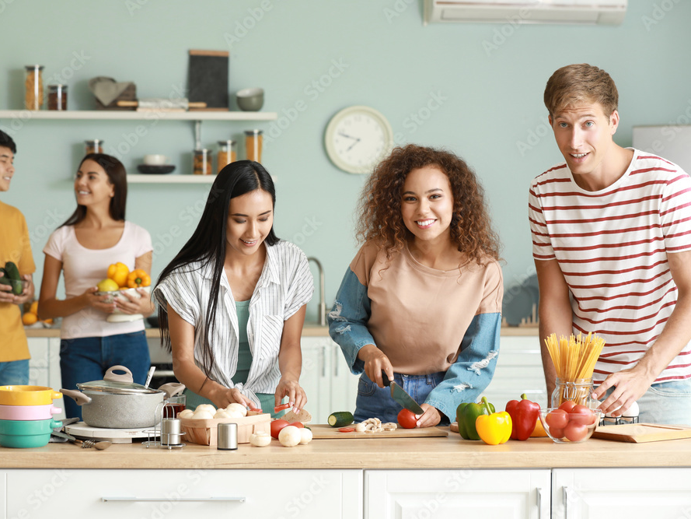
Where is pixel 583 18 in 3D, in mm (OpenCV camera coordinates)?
(1359, -1377, 4069)

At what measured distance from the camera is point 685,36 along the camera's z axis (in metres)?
4.16

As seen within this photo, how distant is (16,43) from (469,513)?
148 inches

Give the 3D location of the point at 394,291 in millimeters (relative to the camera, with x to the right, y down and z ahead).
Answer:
(126, 82, 1827)

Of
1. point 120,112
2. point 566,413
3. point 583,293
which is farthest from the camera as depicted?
point 120,112

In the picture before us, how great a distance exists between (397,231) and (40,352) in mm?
2336

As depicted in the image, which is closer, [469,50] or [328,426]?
[328,426]

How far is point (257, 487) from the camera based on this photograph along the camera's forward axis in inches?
54.2

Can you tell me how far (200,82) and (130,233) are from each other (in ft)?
4.81

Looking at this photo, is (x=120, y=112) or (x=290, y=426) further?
(x=120, y=112)

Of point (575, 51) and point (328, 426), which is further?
point (575, 51)

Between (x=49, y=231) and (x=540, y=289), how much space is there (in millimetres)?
3101

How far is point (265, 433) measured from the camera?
1489mm

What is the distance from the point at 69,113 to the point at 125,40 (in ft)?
1.81

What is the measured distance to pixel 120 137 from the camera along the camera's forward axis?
159 inches

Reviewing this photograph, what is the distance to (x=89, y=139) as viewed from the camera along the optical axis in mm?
4049

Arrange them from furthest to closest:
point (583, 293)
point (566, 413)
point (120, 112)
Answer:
point (120, 112) > point (583, 293) > point (566, 413)

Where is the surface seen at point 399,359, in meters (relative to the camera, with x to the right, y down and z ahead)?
(0.14, 0.26, 1.85)

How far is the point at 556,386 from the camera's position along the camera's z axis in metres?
1.57

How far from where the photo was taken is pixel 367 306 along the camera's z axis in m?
1.89

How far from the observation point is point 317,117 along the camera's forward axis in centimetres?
414

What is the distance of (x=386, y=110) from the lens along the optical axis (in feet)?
13.7

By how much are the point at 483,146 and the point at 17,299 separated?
8.76ft
